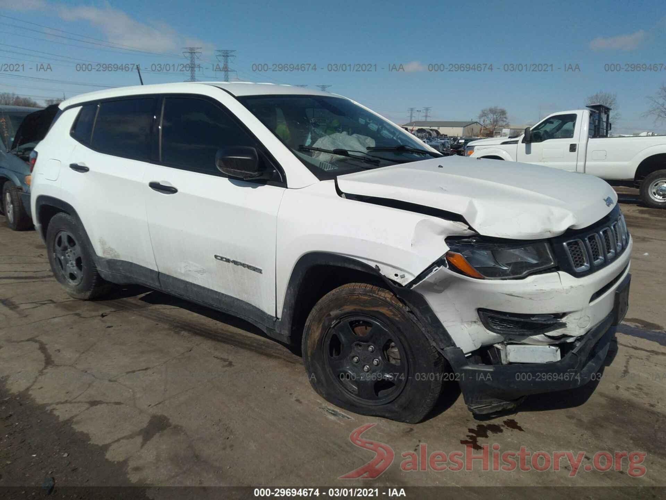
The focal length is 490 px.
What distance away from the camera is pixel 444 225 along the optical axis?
2.36 metres

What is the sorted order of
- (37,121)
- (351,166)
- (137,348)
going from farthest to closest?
(37,121)
(137,348)
(351,166)

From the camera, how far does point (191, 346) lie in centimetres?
386

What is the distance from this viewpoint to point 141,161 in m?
3.77

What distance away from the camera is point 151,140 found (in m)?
3.76

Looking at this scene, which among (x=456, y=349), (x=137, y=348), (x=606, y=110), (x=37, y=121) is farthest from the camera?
(x=606, y=110)

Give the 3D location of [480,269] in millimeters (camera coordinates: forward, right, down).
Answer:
(2320, 692, 94)

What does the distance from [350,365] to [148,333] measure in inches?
82.4

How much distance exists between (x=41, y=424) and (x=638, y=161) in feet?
38.0

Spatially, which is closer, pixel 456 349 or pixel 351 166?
pixel 456 349

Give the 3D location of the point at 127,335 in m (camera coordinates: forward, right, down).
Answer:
(4.08, -1.70, 0.70)

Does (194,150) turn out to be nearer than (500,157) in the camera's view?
Yes

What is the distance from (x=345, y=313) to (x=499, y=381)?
86cm

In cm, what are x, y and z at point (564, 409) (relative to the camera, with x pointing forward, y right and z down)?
(297, 139, 96)

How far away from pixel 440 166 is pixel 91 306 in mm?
3544

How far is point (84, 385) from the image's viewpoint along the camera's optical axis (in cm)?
328

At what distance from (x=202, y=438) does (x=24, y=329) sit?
2395mm

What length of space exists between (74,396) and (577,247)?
3082mm

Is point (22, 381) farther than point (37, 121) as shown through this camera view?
No

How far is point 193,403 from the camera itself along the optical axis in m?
3.06

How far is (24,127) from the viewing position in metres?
7.53

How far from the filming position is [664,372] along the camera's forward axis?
338cm

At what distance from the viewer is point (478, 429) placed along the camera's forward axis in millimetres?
2785
